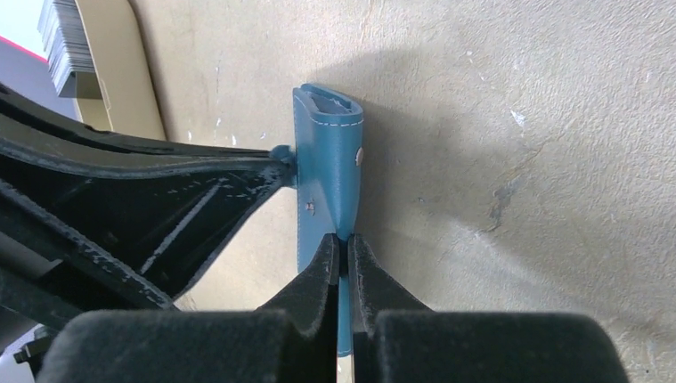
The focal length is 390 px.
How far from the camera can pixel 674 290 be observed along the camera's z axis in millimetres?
106

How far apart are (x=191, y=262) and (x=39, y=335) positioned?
40.2 centimetres

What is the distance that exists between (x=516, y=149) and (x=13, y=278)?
0.531ft

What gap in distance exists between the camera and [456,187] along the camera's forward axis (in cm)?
15.0

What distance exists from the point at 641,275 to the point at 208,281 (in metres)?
0.340

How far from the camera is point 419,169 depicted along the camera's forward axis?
0.160 metres

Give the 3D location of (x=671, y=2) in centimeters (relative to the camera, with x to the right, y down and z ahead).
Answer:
(8.2, -4.7, 9.3)

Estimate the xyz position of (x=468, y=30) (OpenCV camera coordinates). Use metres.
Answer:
(0.045, -0.055, 0.132)

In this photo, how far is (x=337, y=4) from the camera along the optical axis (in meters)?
0.172

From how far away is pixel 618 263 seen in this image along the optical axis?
11.4 centimetres

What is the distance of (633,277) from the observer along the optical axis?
4.42 inches

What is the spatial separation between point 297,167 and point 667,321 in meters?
0.149

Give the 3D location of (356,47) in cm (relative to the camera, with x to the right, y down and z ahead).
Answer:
(0.8, -6.2, 16.9)

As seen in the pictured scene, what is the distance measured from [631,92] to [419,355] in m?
0.110

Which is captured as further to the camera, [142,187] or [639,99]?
[142,187]

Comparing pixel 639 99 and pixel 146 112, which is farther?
pixel 146 112

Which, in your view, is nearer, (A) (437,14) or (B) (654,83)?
(B) (654,83)

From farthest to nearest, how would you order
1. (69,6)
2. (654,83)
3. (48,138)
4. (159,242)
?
(69,6) → (159,242) → (48,138) → (654,83)

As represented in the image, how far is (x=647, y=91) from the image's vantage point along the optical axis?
0.329 ft

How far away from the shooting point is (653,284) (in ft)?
0.357

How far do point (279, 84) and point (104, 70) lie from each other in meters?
0.181

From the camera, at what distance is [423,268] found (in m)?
0.171

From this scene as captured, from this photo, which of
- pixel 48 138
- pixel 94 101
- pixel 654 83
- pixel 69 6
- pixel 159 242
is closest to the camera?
pixel 654 83
